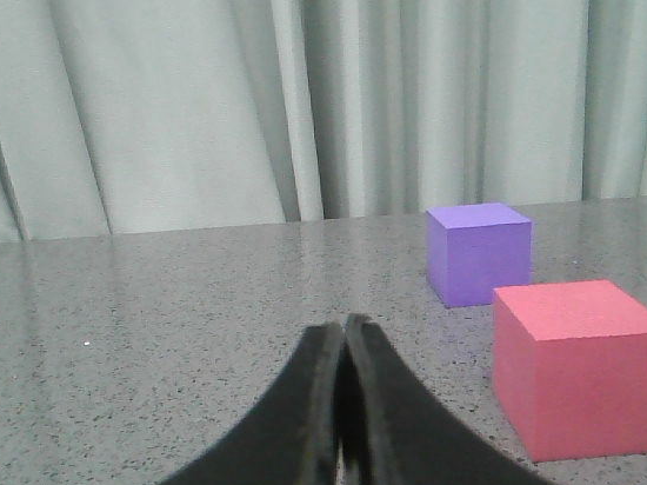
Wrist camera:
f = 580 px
**Question:** Range to the point at (287, 194)? Tell me briefly.
**Answer:** 0.687 meters.

**Question:** I need to know which is nearer the camera, the point at (497, 426) or the point at (625, 97). Answer in a sentence.
**Answer:** That would be the point at (497, 426).

**Question:** The point at (340, 99) is less than 0.3 meters from camera, true?
**Answer:** No

**Question:** If I'm looking through this camera, how far away is the point at (211, 95)? Tell me briefly.
**Answer:** 0.635 meters from the camera.

**Question:** how far away is the point at (520, 143) from the camera in this shot
Tell me briefly.
**Answer:** Somewhere near 0.667 meters.

**Question:** How far is the point at (427, 172) from me, looking through this camera? Tell me briefly.
**Answer:** Close to 0.674 meters.

